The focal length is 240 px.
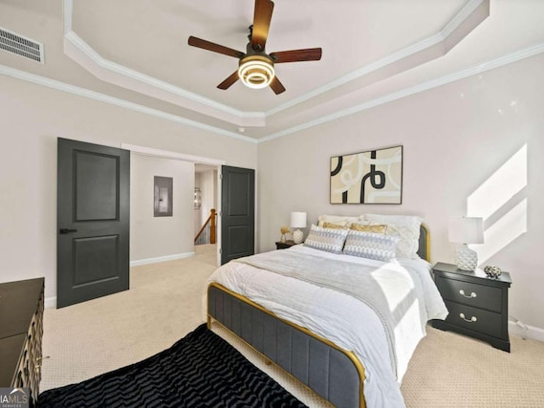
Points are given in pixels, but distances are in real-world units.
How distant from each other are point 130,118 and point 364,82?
3410mm

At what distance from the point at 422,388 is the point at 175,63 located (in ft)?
13.1

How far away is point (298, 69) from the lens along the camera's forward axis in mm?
3044

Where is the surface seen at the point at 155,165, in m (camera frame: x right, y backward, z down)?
(-2.68, -5.58, -0.88)

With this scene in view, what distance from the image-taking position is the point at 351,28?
236 centimetres

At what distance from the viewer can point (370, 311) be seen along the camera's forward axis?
1.51 m

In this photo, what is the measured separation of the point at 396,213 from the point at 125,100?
4.17 metres

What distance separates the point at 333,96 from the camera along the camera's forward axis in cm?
344

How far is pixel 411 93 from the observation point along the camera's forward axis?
10.2 ft

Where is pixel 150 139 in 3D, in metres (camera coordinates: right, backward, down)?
(-1.95, -3.90, -1.03)

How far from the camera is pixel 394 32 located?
242 centimetres

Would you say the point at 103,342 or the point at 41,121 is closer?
the point at 103,342

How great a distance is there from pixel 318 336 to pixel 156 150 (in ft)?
12.0

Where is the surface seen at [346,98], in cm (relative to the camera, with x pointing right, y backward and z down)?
(106, -341, -149)

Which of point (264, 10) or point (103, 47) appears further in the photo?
point (103, 47)

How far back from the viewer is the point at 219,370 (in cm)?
193

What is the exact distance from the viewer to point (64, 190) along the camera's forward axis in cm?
306

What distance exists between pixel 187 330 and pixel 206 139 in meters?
3.32

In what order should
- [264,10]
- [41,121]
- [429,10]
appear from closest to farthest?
[264,10] < [429,10] < [41,121]

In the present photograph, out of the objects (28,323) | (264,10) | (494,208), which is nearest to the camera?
(28,323)

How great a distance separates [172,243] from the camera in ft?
19.1

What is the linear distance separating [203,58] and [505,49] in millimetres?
3150

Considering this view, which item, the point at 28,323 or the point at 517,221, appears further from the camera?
the point at 517,221
